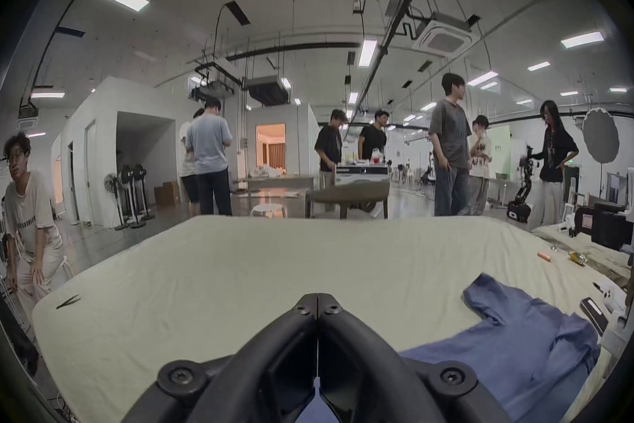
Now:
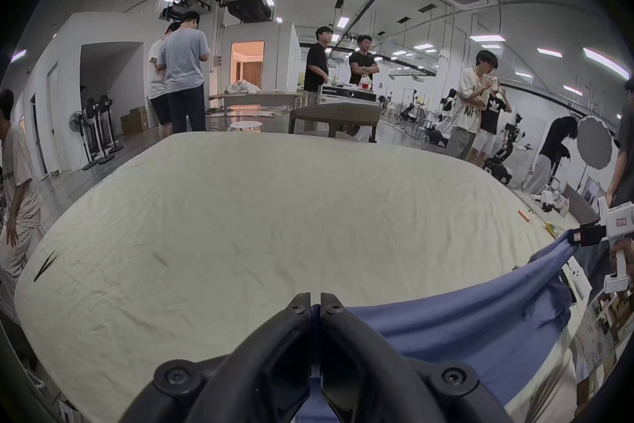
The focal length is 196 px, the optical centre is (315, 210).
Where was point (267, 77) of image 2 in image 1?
[290, 158]
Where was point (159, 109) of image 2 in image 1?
[189, 187]
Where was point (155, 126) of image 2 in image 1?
[186, 202]
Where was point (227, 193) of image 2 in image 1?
[232, 276]
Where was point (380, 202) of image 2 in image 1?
[373, 282]
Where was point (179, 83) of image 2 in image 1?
[205, 166]
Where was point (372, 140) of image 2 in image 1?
[385, 215]
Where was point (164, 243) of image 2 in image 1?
[173, 311]
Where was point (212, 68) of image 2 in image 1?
[239, 150]
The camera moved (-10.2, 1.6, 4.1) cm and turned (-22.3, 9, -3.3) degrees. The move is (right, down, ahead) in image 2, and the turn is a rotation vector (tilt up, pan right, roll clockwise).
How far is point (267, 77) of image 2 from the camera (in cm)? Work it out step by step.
Match in image 1: (290, 158)
Lens distortion: too large to triangulate
Depth by eye ≈ 547.9 cm
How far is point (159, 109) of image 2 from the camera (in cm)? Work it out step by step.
Match in image 1: (189, 187)
Lens distortion: too large to triangulate
Depth by eye ≈ 154.6 cm
